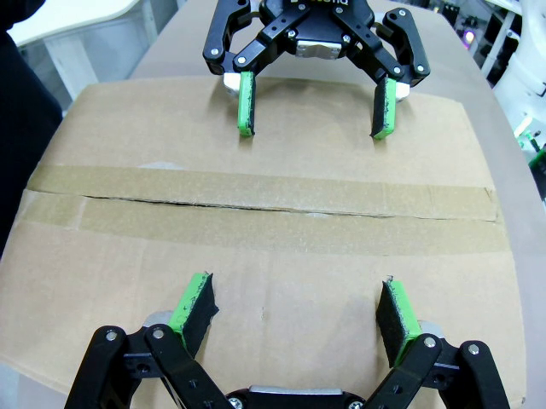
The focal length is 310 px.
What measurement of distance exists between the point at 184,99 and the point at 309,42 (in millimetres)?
107

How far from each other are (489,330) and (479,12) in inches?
83.70

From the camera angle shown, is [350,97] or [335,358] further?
[350,97]

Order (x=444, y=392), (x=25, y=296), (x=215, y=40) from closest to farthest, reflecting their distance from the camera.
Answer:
(x=444, y=392) < (x=25, y=296) < (x=215, y=40)

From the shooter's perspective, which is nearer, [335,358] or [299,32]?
[335,358]

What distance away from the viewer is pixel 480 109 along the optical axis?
1.213ft

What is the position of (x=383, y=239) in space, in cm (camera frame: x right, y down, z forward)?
(6.6, 1.9, 17.8)

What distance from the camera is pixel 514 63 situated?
15.47 inches

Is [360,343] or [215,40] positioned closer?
[360,343]

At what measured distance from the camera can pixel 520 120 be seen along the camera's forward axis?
1.550 feet

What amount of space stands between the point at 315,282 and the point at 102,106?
8.46 inches

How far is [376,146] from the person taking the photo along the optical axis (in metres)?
0.216

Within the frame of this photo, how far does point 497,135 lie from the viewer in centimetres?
34.4

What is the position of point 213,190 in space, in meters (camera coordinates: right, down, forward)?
(-0.036, -0.011, 0.187)

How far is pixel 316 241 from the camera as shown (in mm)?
176

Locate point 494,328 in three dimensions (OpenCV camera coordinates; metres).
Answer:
(0.135, 0.073, 0.145)

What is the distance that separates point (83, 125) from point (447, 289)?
291 millimetres

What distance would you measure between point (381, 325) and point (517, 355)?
0.104m

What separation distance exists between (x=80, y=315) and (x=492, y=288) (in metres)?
0.249

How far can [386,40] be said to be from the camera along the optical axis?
0.723 feet

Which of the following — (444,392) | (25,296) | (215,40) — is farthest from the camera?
(215,40)

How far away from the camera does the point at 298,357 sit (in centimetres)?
14.3

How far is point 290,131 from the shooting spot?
0.715ft
